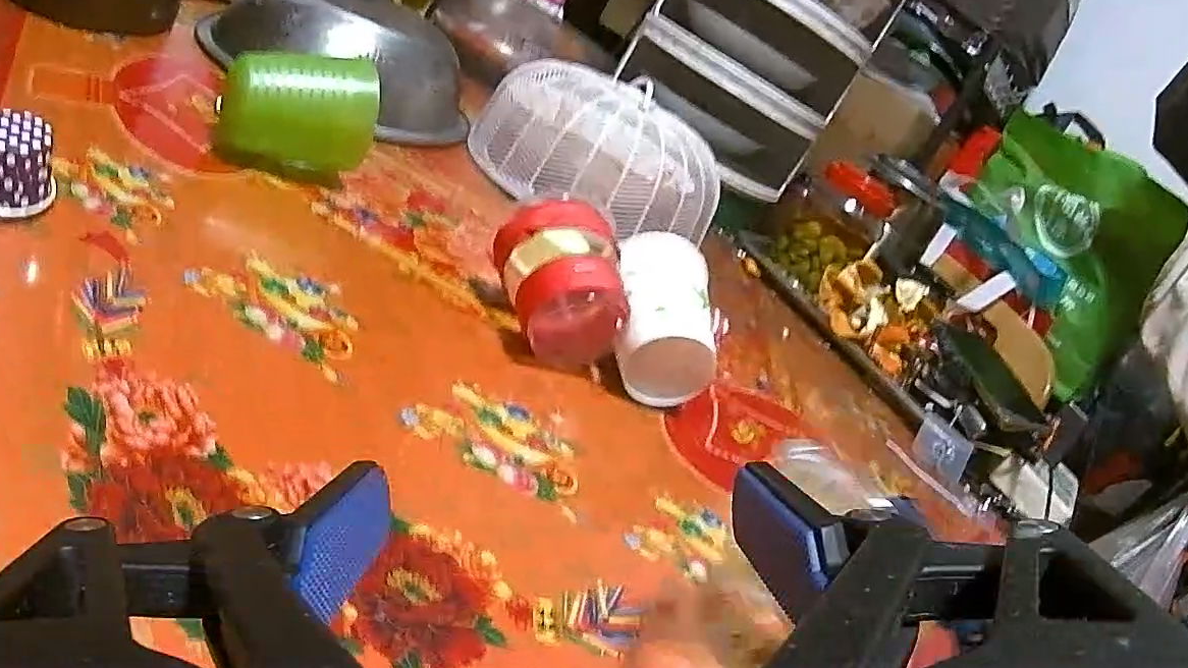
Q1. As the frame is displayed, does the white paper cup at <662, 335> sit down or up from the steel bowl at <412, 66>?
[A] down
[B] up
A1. A

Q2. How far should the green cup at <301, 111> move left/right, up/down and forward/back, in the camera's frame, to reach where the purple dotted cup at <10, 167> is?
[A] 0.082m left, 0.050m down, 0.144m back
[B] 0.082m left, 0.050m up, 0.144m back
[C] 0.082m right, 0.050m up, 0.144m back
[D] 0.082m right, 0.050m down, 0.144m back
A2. A

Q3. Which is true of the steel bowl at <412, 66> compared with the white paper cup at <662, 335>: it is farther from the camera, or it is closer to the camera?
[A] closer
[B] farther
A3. B

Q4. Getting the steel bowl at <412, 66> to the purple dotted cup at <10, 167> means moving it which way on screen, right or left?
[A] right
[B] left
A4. B

